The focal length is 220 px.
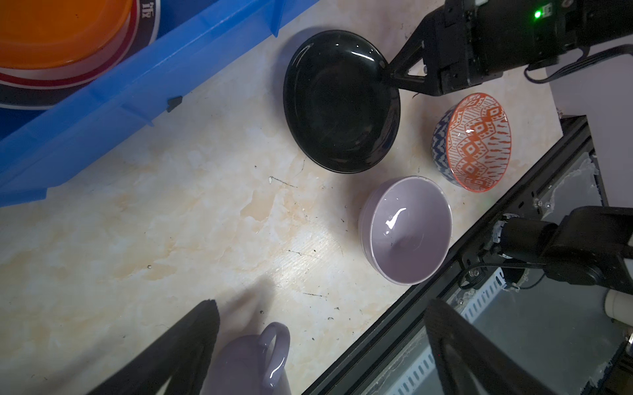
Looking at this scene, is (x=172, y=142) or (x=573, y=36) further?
(x=172, y=142)

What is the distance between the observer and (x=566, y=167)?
0.440 metres

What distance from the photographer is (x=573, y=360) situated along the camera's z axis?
481 mm

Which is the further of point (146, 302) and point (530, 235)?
point (530, 235)

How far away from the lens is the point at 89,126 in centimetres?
14.4

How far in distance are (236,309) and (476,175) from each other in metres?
0.357

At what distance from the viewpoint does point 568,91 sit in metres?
0.454

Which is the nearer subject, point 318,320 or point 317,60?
point 317,60

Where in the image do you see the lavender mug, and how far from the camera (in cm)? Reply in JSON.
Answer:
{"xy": [253, 359], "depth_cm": 21.8}

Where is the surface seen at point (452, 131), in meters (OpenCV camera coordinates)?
(0.199, -0.080, 0.330)

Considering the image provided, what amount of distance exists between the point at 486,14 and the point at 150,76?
253 millimetres

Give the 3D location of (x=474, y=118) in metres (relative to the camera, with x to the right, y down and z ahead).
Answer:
(0.223, -0.096, 0.318)

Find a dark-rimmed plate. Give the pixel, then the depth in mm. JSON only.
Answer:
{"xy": [147, 24], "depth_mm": 185}

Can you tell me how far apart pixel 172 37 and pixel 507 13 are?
0.240 meters

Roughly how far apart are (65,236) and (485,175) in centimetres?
47.7

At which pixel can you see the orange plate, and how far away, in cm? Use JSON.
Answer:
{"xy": [58, 30], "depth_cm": 16.6}

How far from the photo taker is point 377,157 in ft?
0.891

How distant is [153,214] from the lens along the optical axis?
8.59 inches

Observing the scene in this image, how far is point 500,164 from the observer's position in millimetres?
307

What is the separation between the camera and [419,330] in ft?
1.101
